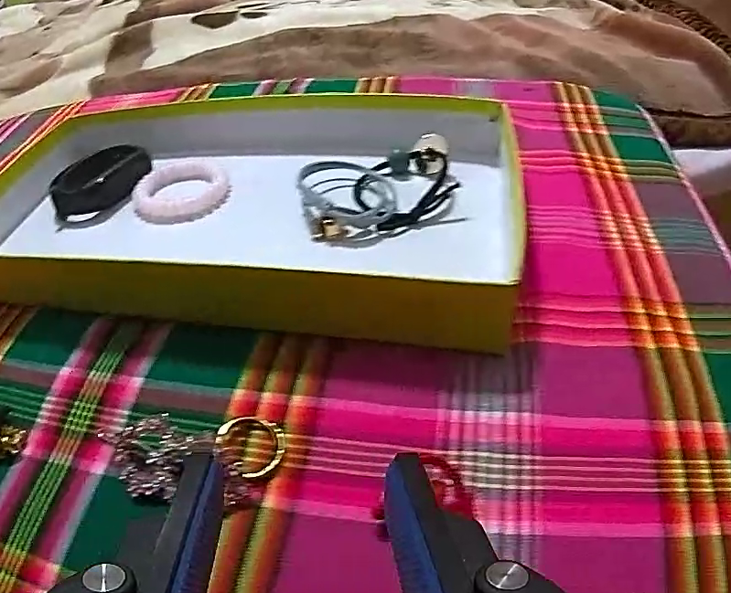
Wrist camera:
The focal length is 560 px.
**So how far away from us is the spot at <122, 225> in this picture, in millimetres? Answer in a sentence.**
The distance between the lens and the spot at <122, 225> is 276 mm.

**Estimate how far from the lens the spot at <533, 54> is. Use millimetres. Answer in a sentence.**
The z-distance from the camera to the spot at <533, 54> is 581 mm.

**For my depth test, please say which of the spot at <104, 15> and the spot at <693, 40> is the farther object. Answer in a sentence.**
For the spot at <104, 15> versus the spot at <693, 40>, the deeper object is the spot at <104, 15>.

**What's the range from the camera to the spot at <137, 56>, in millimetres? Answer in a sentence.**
Seen from the camera, the spot at <137, 56> lies at a depth of 726 mm.

